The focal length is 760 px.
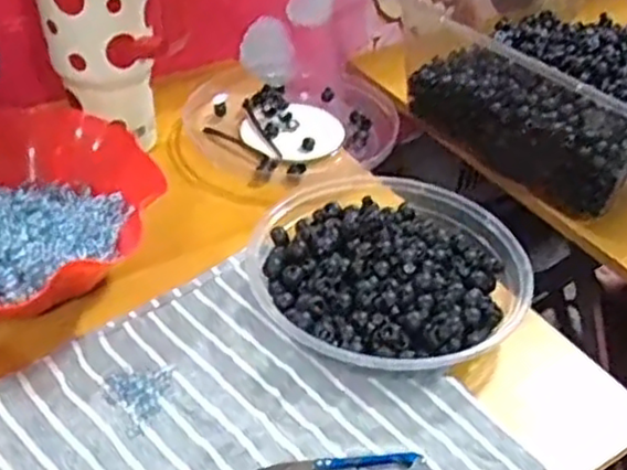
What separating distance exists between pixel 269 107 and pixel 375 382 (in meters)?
0.360

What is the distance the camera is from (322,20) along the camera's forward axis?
0.917m

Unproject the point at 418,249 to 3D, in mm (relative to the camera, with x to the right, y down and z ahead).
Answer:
(79, 12, 561)

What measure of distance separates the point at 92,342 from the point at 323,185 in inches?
9.13

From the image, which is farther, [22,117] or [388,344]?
[22,117]

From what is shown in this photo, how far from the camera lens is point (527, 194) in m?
0.767

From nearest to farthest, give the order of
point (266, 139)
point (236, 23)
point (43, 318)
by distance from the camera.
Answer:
point (43, 318) < point (266, 139) < point (236, 23)

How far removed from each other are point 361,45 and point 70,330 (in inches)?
22.78

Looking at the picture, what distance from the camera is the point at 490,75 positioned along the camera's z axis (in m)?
0.790

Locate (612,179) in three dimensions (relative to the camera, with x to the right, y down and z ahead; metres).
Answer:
(0.272, -0.050, 0.683)

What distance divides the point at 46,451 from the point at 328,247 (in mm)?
234

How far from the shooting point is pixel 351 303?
515 mm

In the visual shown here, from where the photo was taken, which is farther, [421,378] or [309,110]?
[309,110]

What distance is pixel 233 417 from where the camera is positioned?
18.94 inches

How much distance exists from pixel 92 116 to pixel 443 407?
1.255 ft

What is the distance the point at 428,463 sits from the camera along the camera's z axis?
1.503ft

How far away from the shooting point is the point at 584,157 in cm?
68.4

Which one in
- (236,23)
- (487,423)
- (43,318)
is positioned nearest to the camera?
(487,423)

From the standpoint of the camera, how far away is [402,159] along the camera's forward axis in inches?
48.09

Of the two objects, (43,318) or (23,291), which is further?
(43,318)

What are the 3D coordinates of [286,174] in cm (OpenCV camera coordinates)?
(-2.3, -5.2, 68.8)

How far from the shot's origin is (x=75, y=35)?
2.061 ft

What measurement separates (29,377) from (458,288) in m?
0.299
